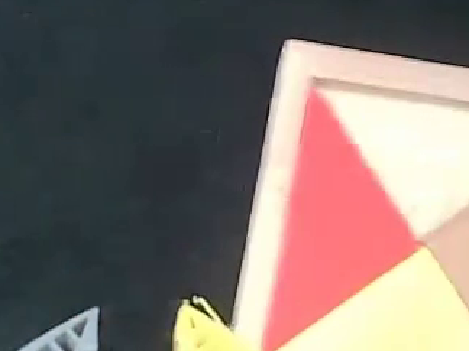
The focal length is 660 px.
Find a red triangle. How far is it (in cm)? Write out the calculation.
Pixel: (345, 236)
Opposite edges: (286, 220), (415, 244)
Apparent size = √((415 − 286)² + (244 − 220)²) = 131 px
True size ≈ 4.7 cm
Depth = focal length × true size / apparent size = 660 × 4.7 / 131 = 23.7 cm
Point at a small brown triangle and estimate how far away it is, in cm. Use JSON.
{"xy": [461, 244], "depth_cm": 23.1}
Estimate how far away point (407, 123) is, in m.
0.220
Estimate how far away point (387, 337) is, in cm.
23.6
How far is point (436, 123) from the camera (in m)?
0.221
